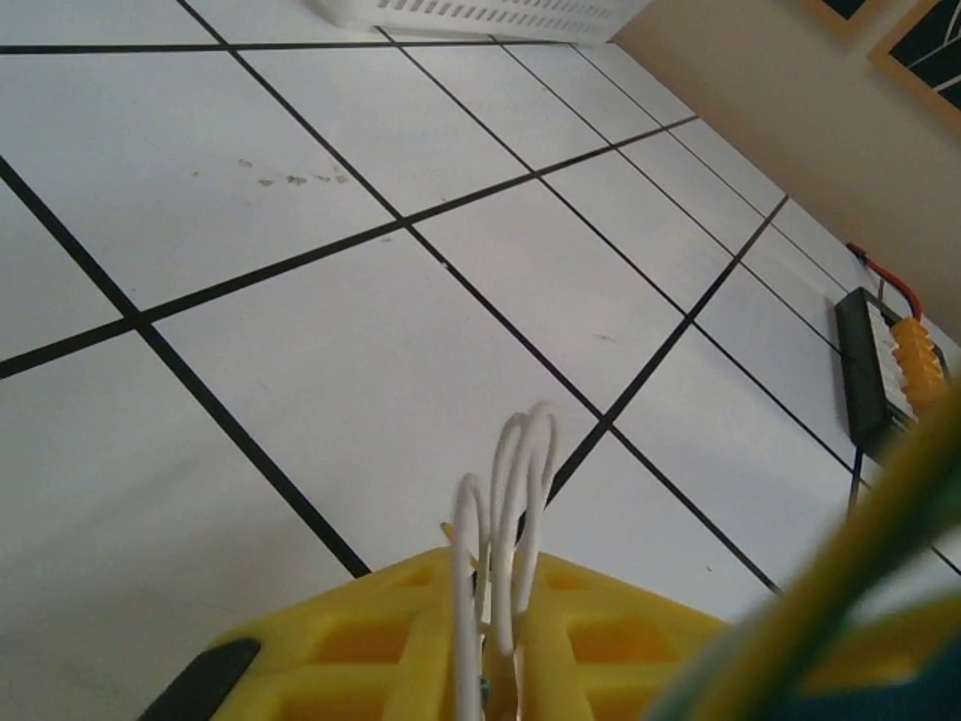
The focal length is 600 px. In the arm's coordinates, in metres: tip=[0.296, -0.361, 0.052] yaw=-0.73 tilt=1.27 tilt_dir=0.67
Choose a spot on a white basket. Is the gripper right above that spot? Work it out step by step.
White basket: pixel (538, 26)
Going straight down, the gripper lands at: (384, 658)
Error right in the picture ≈ 0.048 m
Error up in the picture ≈ 0.374 m
Picture right, in the arm's axes = (cos(yaw), sin(yaw)) = (cos(-0.73), sin(-0.73)) = (0.745, -0.667)
Picture up, in the arm's axes = (-sin(yaw), cos(yaw)) = (0.667, 0.745)
Move = error right × picture right + error up × picture up = 0.048 × (0.745, -0.667) + 0.374 × (0.667, 0.745) = (0.285, 0.247) m
Goal = tip + move = (0.296, -0.361) + (0.285, 0.247) = (0.581, -0.114) m
Length of the move = √(0.285² + 0.247²) = 0.377 m
Lined up (within 0.02 m)? 0.377 ≥ 0.02, so no
